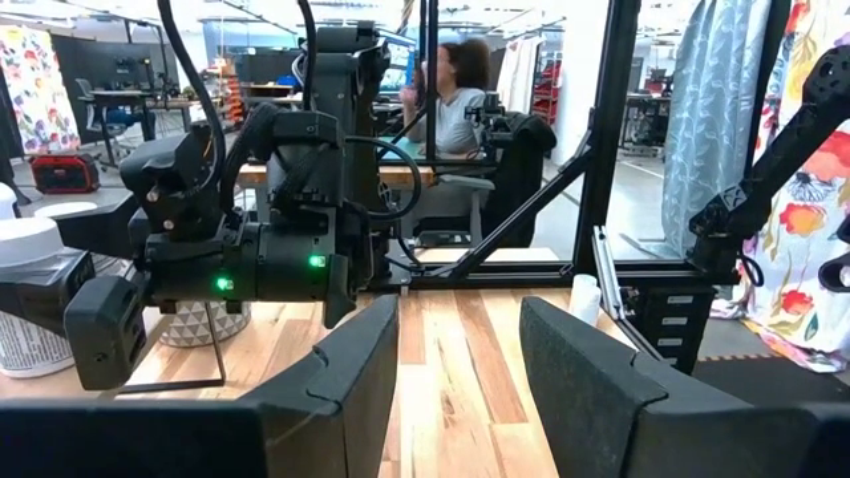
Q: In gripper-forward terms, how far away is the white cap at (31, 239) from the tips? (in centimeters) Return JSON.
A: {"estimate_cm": 16.2}
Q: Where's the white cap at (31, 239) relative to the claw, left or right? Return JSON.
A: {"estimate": "left"}
